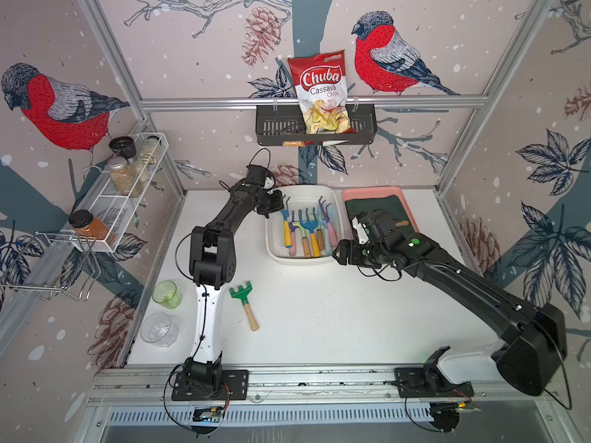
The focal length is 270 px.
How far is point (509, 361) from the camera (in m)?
0.435
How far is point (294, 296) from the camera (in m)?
0.913
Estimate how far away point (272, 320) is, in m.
0.860
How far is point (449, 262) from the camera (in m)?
0.517
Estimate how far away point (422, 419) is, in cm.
70.2
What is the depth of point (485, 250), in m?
0.997
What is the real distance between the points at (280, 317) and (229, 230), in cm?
39.1
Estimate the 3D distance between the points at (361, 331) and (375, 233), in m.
0.387
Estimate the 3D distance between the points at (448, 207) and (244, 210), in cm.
95.3
